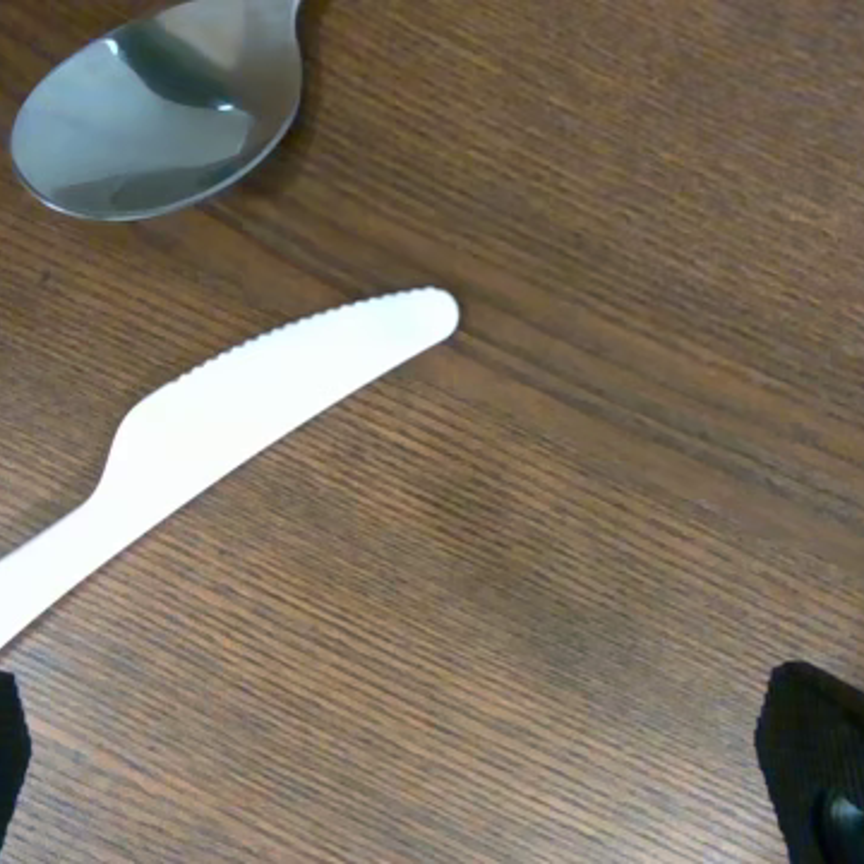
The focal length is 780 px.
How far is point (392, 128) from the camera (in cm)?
16.5
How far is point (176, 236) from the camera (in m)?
0.164
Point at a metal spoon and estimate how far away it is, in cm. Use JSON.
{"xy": [159, 116], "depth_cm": 16.0}
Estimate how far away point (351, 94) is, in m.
0.165
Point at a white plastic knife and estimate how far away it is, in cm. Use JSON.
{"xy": [234, 406], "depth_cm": 16.0}
